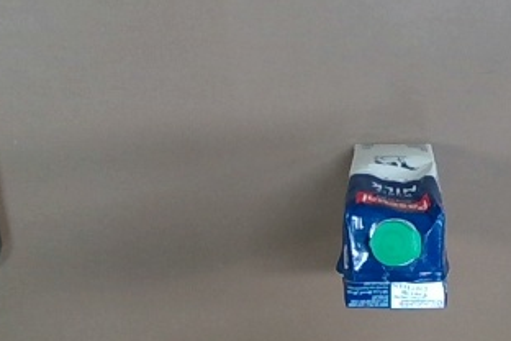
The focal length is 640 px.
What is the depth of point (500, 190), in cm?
63.3
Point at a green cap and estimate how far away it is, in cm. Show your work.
Position in the image: (395, 238)
Opposite edges: (370, 243), (421, 243)
Apparent size = 421 - 370 = 51 px
Real size: about 3.4 cm
Depth = focal length * real size / apparent size = 640 * 3.4 / 51 = 42.7 cm
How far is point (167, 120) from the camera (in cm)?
62.8
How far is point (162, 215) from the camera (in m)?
0.65
